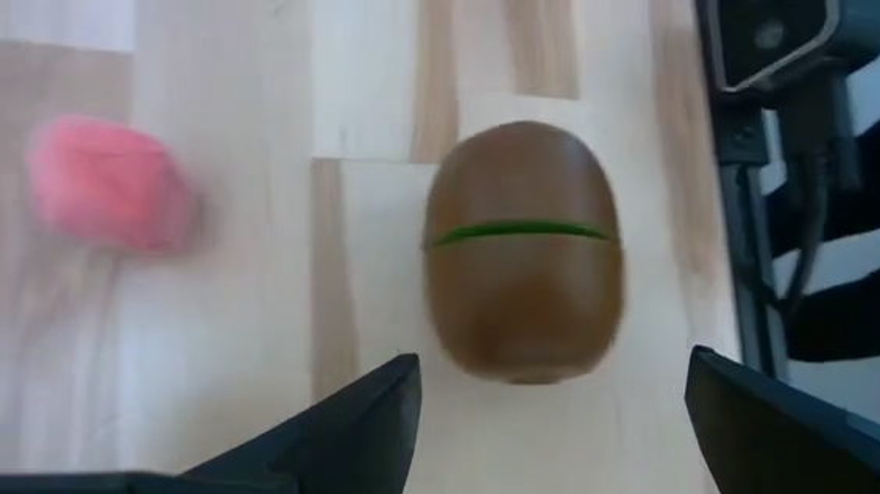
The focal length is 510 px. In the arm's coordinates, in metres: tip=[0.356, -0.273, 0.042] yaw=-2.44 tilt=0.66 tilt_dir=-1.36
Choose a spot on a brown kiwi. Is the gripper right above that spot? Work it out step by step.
Brown kiwi: pixel (526, 251)
Going straight down, the gripper lands at: (537, 375)
Error right in the picture ~ -0.006 m
Error up in the picture ~ 0.026 m
Picture right, in the arm's axes = (cos(yaw), sin(yaw)) = (cos(-2.44), sin(-2.44)) = (-0.764, -0.645)
Picture up, in the arm's axes = (-sin(yaw), cos(yaw)) = (0.645, -0.764)
Move = error right * picture right + error up * picture up = -0.006 * (-0.764, -0.645) + 0.026 * (0.645, -0.764) = (0.021, -0.016) m
Target = tip + move = (0.356, -0.273) + (0.021, -0.016) = (0.377, -0.289) m
Distance to move = sqrt(0.021**2 + (-0.016)**2) = 0.026 m
Lined up (within 0.02 m)? 0.026 >= 0.02, so no
